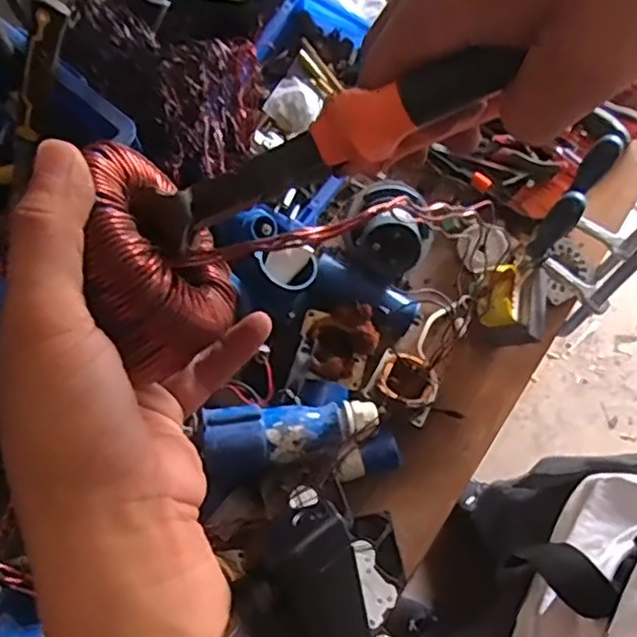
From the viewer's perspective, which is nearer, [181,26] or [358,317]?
[358,317]

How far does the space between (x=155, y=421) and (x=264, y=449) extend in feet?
1.356

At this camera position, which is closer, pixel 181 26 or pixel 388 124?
pixel 388 124

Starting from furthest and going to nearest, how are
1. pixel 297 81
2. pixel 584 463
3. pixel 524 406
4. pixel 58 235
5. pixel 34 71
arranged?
pixel 524 406 > pixel 297 81 > pixel 34 71 > pixel 584 463 > pixel 58 235

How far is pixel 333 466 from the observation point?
69.7 cm

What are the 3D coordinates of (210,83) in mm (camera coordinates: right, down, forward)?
(-131, -285, 781)

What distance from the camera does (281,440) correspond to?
65.6 cm

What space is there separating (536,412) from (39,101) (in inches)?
46.56

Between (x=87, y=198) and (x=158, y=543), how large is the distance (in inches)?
4.16

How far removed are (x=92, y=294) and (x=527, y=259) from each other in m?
0.650

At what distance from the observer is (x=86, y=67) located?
2.555ft

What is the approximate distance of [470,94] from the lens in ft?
0.665

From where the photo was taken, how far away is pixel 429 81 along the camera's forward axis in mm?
203

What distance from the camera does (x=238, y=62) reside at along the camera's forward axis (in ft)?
2.637

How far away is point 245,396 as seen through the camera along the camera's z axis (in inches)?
28.22

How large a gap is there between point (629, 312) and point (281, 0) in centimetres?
111.1

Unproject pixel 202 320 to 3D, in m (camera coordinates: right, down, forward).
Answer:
(-0.040, 0.001, 0.222)

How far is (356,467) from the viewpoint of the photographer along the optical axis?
0.701m

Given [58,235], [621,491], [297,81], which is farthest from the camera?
[297,81]

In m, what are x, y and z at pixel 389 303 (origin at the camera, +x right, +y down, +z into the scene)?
(0.087, -0.018, 0.783)

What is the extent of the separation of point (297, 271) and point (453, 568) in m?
0.820

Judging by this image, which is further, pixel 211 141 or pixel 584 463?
pixel 211 141

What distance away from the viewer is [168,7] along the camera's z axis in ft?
2.657
